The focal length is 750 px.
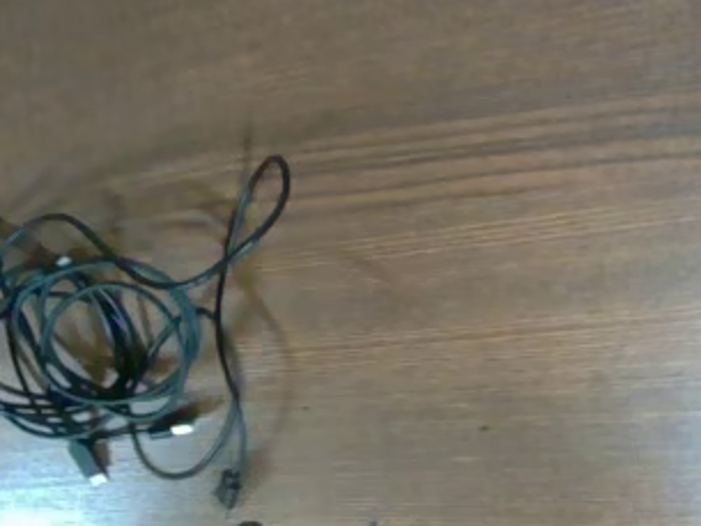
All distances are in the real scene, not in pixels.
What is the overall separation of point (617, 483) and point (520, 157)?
166mm

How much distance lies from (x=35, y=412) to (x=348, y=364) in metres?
0.196

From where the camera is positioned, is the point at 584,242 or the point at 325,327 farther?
the point at 325,327

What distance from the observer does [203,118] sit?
385 millimetres

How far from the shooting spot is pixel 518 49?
1.126 feet

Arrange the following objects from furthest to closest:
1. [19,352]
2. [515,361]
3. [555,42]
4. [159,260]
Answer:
[19,352] > [159,260] > [515,361] > [555,42]

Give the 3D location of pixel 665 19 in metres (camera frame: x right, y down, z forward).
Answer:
(0.135, -0.105, 0.327)

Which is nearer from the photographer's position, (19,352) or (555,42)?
(555,42)

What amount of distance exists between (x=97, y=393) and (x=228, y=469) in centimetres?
8.7

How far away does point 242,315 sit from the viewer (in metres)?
0.397

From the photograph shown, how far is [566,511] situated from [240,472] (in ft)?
0.574

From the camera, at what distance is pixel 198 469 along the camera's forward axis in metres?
0.419

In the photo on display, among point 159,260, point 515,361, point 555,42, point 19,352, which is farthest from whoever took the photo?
point 19,352

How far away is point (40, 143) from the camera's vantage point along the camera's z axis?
0.409 m

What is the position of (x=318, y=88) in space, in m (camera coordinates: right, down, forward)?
(-0.016, -0.085, 0.368)

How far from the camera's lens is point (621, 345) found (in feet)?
1.159

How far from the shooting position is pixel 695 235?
338 millimetres

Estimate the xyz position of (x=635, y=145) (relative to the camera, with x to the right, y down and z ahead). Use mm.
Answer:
(127, -52, 338)

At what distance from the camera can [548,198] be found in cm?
35.0

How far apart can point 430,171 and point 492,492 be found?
6.55 inches

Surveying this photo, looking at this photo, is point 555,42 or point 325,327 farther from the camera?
point 325,327

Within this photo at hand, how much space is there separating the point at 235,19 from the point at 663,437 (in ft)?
0.952

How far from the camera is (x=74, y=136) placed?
403 mm
